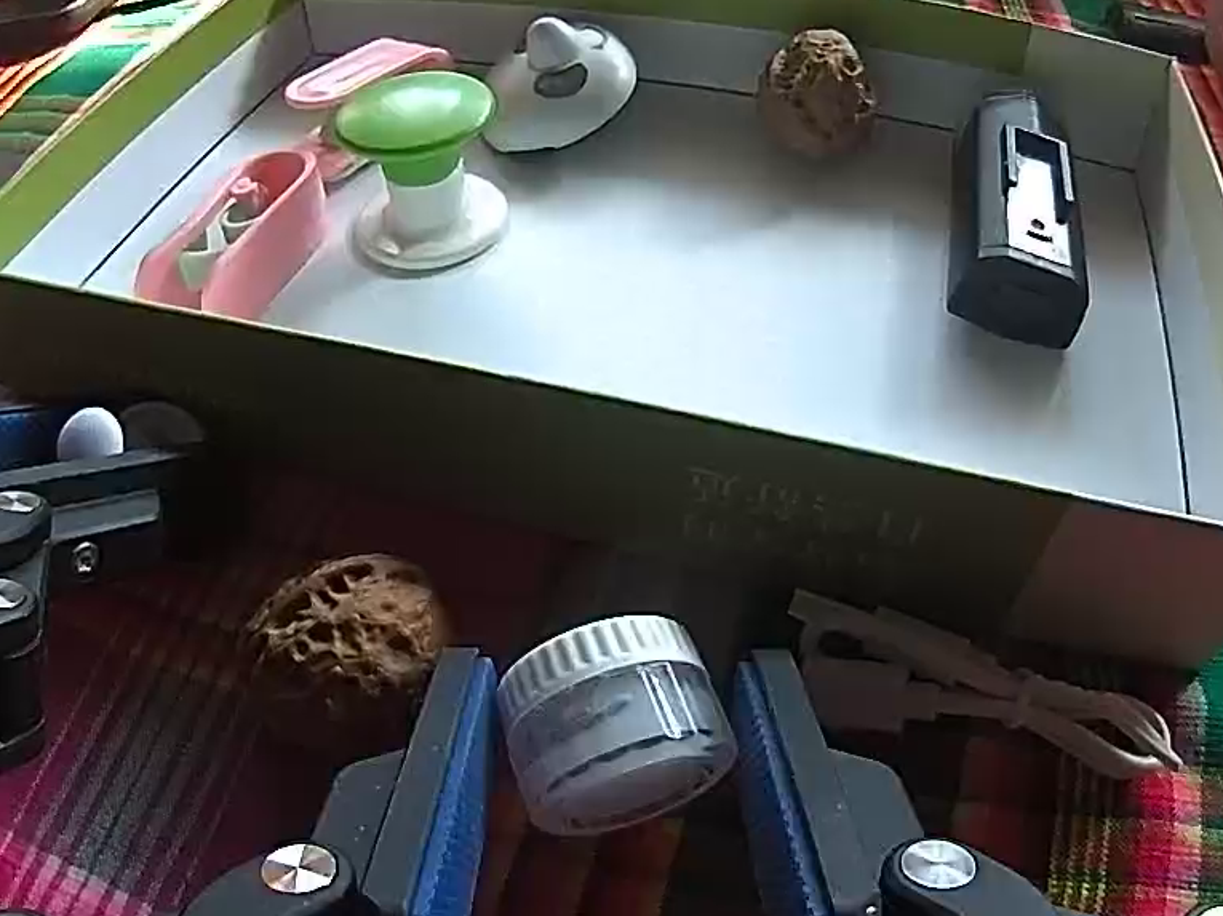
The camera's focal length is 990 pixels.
(1) Which side of the image has the walnut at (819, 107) in it, right or left?
Solution: right
(2) If you stood where the camera is, facing the same way, which way, left or right, would you turn your head to look straight at the walnut?
Solution: right
